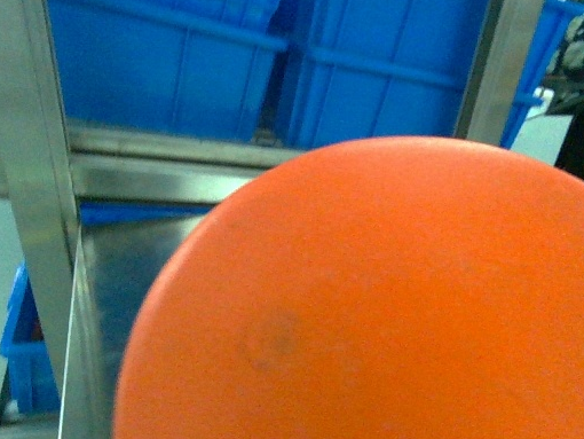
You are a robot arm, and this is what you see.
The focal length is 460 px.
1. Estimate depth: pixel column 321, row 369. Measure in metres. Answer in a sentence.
I'd estimate 0.07 meters.
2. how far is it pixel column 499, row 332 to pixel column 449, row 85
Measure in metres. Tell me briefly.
Looks like 0.73 meters.
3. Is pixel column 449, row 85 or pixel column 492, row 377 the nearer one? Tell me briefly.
Closer: pixel column 492, row 377
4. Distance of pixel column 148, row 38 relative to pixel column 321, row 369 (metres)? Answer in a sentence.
It comes to 0.65 meters.
